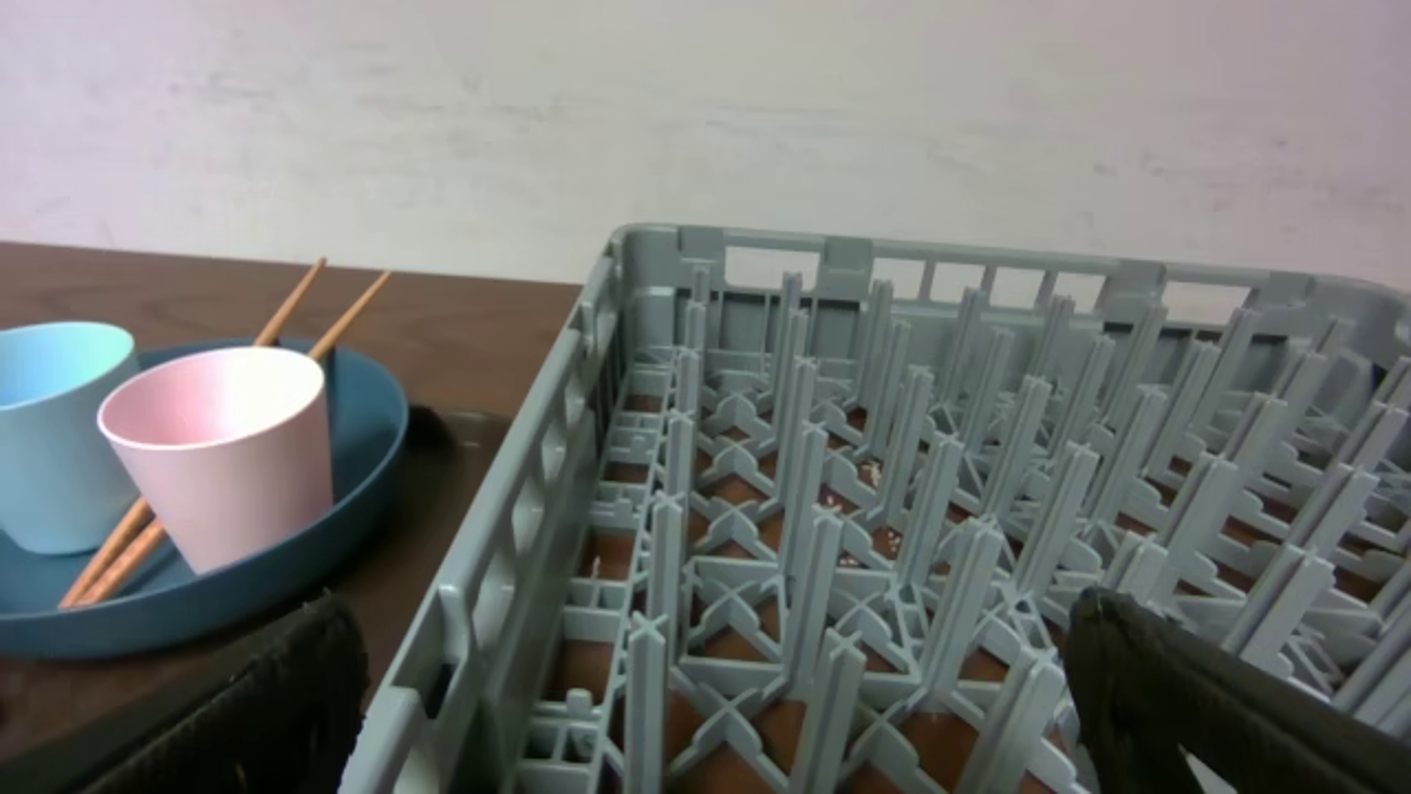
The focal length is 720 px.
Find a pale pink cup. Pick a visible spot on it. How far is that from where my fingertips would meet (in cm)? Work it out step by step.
Where the fingertips would meet: pixel (697, 656), depth: about 9.5 cm
Pale pink cup: pixel (212, 422), depth: about 30.3 cm
Forward = object depth - fingertip depth = 30.3 - 9.5 = 20.8 cm
Right of the fingertips: about -20.8 cm
Down from the fingertips: about -2.2 cm
Distance = sqrt(forward^2 + right^2 + down^2) = sqrt(20.8^2 + (-20.8)^2 + (-2.2)^2) = 29.5 cm
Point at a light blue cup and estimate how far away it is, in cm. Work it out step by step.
Position in the image: (67, 360)
Opposite edges: (69, 323), (69, 552)
Apparent size = 552 - 323 = 229 px
Real size: about 10.1 cm
Depth = focal length * real size / apparent size = 720 * 10.1 / 229 = 31.8 cm
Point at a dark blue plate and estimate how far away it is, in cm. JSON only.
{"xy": [173, 605], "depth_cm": 24.9}
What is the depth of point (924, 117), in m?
0.536
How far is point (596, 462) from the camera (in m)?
0.359
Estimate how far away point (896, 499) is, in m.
0.358
